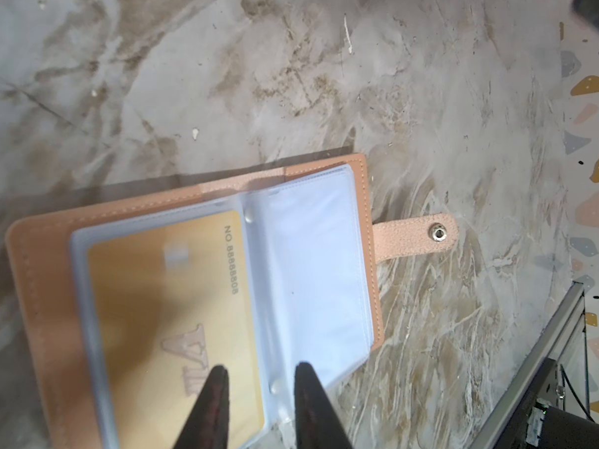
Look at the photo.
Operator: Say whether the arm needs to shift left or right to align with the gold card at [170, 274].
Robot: left
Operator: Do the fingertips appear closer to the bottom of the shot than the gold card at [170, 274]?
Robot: yes
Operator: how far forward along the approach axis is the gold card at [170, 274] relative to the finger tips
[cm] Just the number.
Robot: 2.6
